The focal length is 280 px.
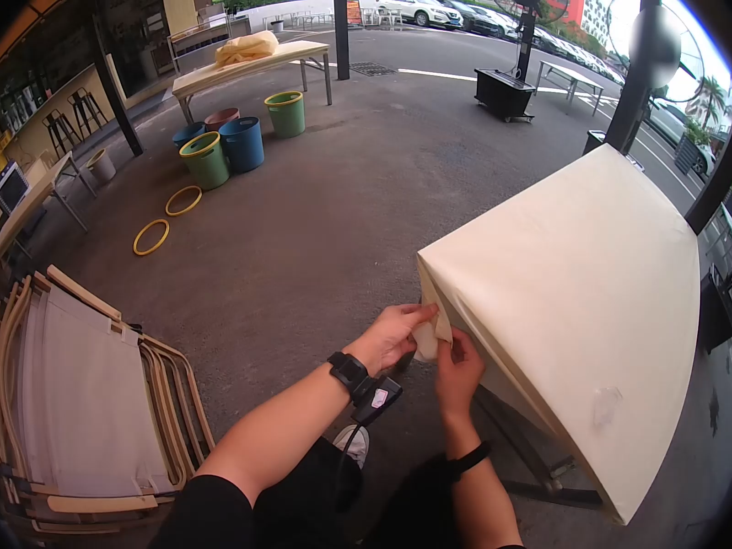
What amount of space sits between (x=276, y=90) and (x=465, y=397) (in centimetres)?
327.4

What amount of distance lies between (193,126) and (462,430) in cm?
212.8

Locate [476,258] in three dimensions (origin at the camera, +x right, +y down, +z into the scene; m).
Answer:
(0.165, -0.024, 0.397)

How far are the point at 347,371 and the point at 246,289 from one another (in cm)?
83.5

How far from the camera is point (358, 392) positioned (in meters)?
0.329

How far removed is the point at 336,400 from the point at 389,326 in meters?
0.121

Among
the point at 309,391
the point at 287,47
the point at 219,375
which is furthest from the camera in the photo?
the point at 287,47

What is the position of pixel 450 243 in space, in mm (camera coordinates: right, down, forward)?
(130, -49, 418)

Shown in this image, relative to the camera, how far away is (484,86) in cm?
197.3

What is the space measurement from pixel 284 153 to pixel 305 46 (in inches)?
41.89

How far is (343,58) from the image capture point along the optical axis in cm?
243.1

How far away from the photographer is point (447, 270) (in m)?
0.384

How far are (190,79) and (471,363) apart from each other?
2414 millimetres

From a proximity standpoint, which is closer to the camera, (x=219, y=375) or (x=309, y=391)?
(x=309, y=391)

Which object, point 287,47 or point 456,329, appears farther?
point 287,47

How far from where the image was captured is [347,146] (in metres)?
1.646

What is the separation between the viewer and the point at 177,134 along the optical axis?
55.13 inches

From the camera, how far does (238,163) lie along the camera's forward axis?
1.427 m

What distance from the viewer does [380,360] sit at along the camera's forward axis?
361 millimetres

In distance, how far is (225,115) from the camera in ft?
4.922

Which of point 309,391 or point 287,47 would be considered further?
point 287,47

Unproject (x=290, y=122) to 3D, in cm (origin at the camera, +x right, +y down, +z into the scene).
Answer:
(-50.1, -103.3, 164.9)

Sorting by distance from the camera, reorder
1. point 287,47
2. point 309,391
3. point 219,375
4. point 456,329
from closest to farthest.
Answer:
point 309,391 → point 456,329 → point 219,375 → point 287,47
